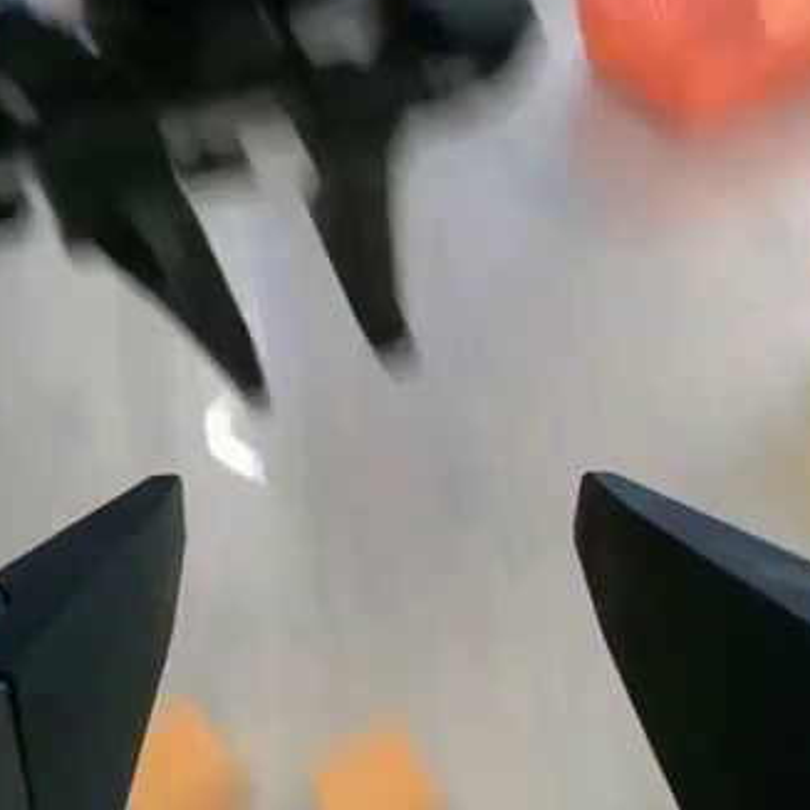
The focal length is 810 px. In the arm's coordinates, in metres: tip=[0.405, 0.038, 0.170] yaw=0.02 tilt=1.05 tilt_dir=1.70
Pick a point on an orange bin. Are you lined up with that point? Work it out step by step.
Orange bin: at (744, 40)
Spot straight below the gripper: (462, 796)
Gap right in the image: about 0.165 m
Gap up in the image: about 0.308 m
Image right, in the arm's axes = (cos(yaw), sin(yaw)) = (cos(0.02), sin(0.02)) = (1.000, 0.020)
Image up, in the arm's axes = (-sin(yaw), cos(yaw)) = (-0.020, 1.000)
Move = gap right * image right + gap up * image up = 0.165 * (1.000, 0.020) + 0.308 * (-0.020, 1.000) = (0.159, 0.311) m
New position = tip + move = (0.405, 0.038) + (0.159, 0.311) = (0.564, 0.349) m
Length of the move = sqrt(0.159^2 + 0.311^2) = 0.349 m
Lined up (within 0.02 m)? 0.349 >= 0.02, so no
